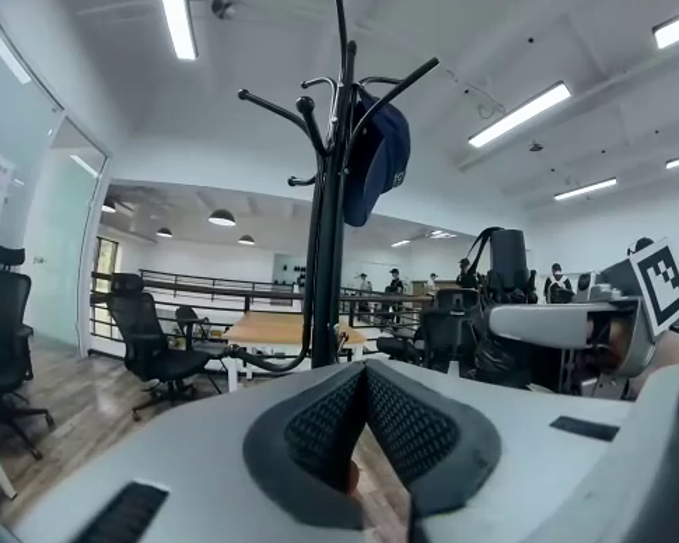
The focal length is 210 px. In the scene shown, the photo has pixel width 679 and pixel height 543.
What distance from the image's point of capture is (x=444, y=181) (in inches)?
126.45

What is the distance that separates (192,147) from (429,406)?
322.0 cm

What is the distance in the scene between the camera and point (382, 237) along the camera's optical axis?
14.134ft

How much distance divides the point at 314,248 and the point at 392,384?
0.261 meters

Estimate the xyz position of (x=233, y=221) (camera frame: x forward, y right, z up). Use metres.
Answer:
(3.711, -1.986, 0.886)

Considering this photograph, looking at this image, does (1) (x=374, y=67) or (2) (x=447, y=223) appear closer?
(1) (x=374, y=67)

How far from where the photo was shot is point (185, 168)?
84.86 inches

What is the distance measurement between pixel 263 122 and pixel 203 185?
112.1cm

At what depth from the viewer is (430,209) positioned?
3.139m

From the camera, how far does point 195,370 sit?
139.2cm

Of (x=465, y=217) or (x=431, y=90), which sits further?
(x=465, y=217)

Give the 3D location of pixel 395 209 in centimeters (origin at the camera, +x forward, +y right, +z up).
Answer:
(295.7, 82.0, 92.5)

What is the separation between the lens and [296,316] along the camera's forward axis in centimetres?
229.9

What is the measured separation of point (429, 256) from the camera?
14.651 ft

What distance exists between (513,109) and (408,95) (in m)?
1.394

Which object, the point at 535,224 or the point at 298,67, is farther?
the point at 535,224

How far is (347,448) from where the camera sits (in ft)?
0.277
